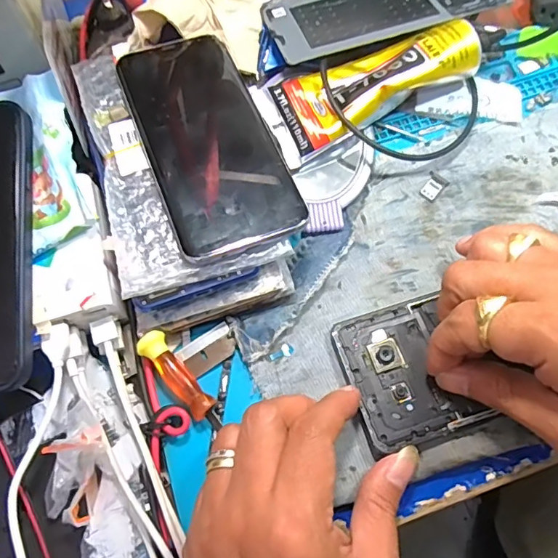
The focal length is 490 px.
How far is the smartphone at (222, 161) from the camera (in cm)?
29.1
